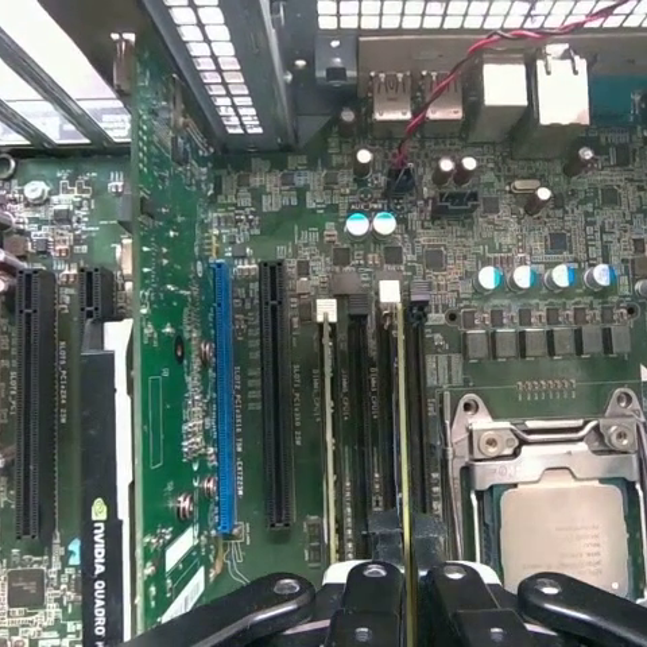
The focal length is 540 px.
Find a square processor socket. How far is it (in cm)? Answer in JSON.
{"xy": [562, 525], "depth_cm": 18.1}
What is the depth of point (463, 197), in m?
0.188
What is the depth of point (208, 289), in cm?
17.1
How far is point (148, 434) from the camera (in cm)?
12.0
